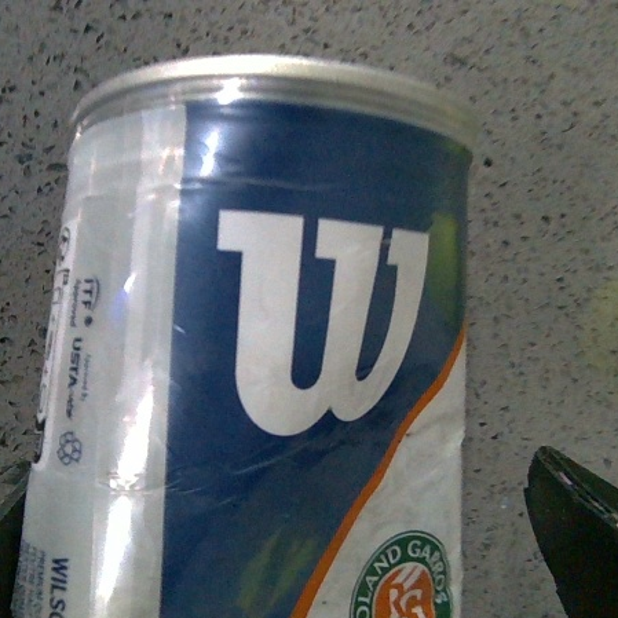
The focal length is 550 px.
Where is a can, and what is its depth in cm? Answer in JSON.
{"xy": [245, 489], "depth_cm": 7.0}
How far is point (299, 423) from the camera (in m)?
0.071
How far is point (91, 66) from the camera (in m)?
0.128
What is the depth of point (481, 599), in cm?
16.1
